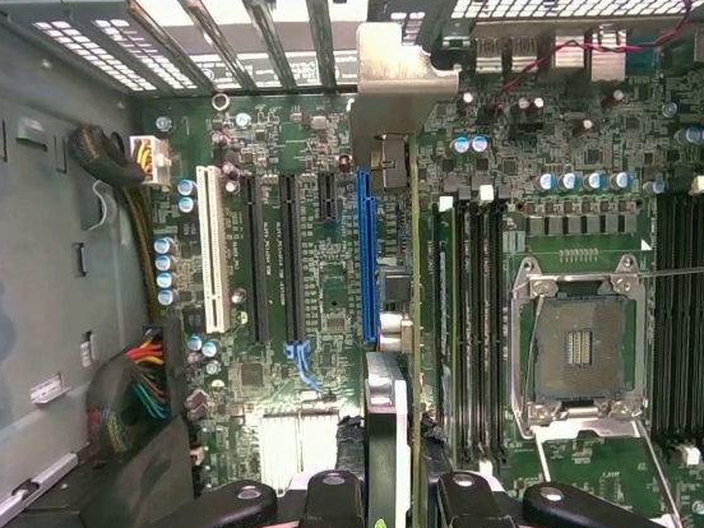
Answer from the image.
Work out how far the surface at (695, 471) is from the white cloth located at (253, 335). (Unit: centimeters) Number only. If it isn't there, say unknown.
unknown

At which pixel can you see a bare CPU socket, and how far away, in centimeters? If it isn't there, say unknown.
(578, 344), 27.4 centimeters

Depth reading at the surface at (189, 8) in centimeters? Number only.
17.0

